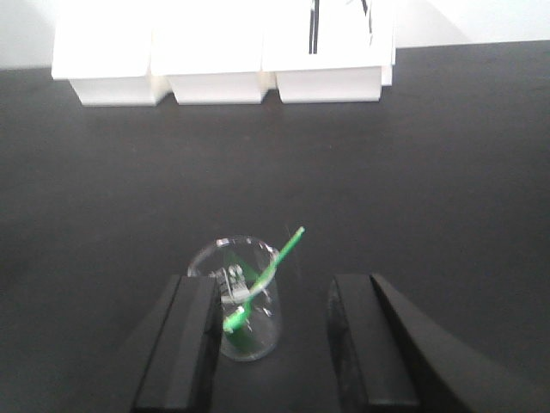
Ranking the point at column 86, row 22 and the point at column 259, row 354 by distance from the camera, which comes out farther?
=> the point at column 86, row 22
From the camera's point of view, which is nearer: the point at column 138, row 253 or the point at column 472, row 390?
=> the point at column 472, row 390
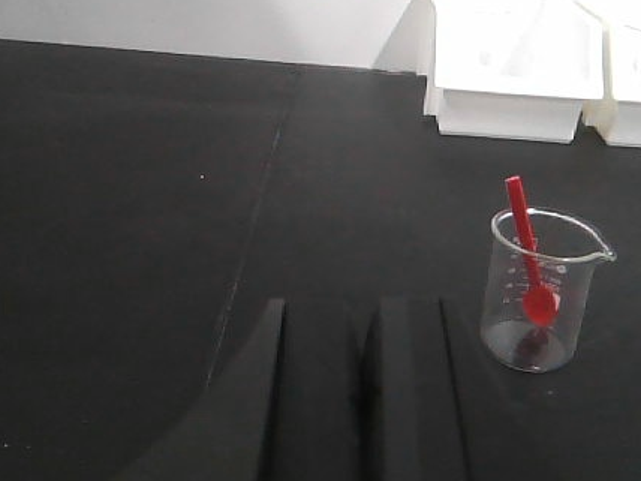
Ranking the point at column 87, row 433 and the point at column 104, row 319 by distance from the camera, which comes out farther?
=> the point at column 104, row 319
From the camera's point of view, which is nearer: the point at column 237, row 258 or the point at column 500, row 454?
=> the point at column 500, row 454
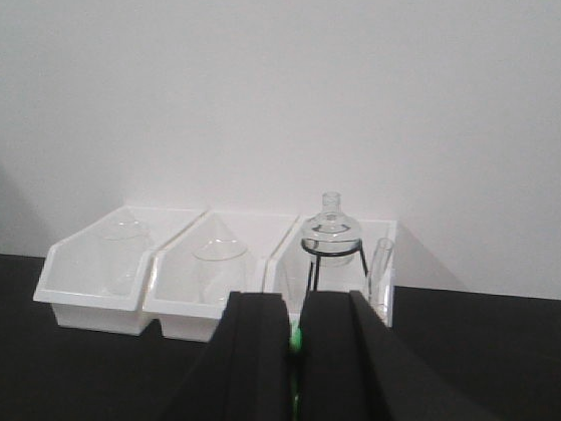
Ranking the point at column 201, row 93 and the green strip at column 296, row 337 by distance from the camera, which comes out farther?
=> the point at column 201, row 93
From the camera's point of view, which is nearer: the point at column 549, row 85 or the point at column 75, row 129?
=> the point at column 549, row 85
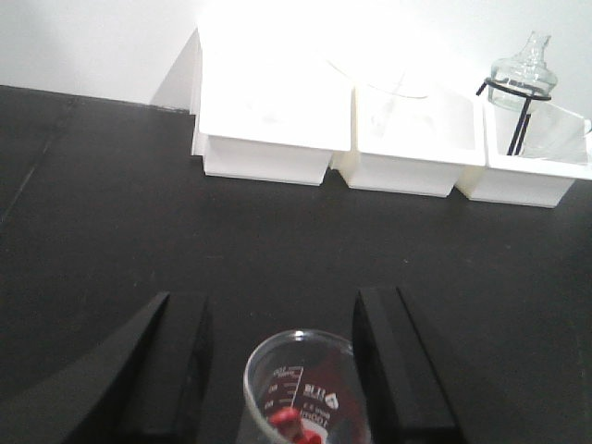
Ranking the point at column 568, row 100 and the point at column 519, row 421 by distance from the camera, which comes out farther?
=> the point at column 568, row 100
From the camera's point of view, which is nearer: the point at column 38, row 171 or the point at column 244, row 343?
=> the point at column 244, row 343
